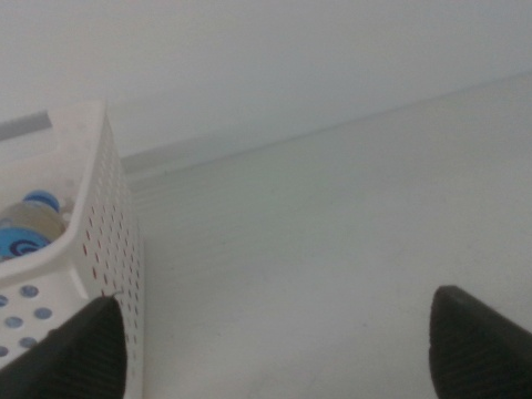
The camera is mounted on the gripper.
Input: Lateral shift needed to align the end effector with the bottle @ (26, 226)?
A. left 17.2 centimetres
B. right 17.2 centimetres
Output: A
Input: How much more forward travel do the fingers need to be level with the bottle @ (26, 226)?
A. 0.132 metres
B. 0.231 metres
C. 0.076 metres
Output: B
